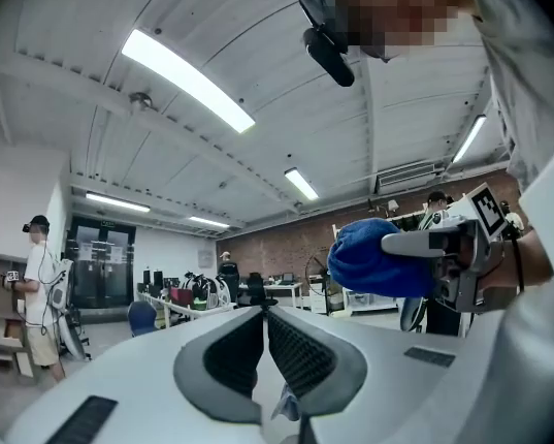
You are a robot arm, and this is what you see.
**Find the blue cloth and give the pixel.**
(372, 260)

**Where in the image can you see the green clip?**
There isn't a green clip in this view.

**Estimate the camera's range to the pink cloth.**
I can't answer that: there isn't a pink cloth in the photo.

